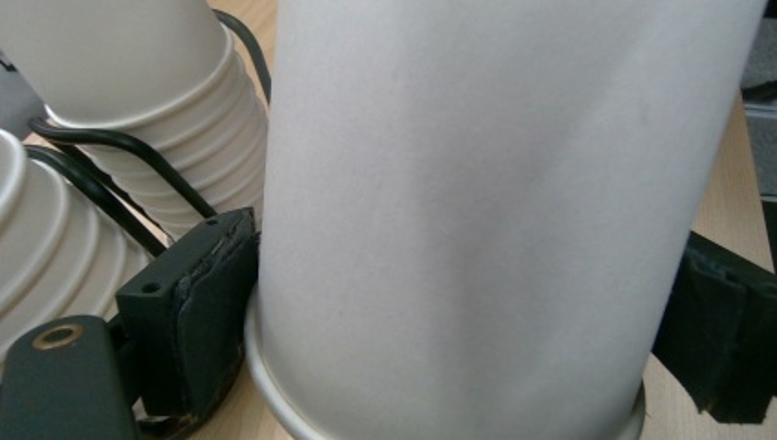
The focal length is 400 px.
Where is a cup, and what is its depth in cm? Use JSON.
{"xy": [477, 211], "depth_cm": 5.1}
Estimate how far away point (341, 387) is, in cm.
6.4
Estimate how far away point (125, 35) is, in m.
0.146
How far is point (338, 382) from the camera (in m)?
0.064
